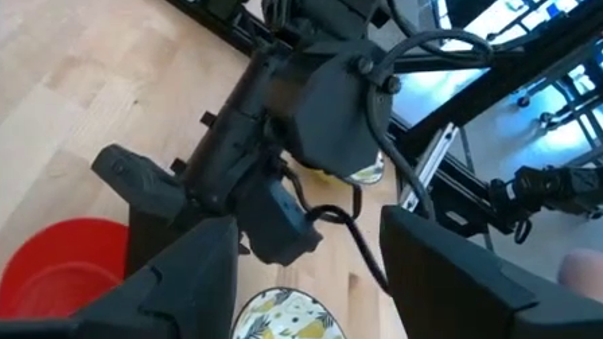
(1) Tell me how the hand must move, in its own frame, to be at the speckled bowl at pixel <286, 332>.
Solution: Right 7 millimeters, down 224 millimeters, forward 200 millimeters
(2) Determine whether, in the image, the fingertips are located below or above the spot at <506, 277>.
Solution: Above
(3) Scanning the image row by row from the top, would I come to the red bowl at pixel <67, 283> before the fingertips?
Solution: No
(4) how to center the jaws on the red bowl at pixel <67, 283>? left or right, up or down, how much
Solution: Left 149 millimeters, down 139 millimeters
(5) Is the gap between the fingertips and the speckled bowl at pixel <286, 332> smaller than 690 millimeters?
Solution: Yes
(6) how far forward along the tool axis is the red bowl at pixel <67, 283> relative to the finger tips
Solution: 157 millimeters
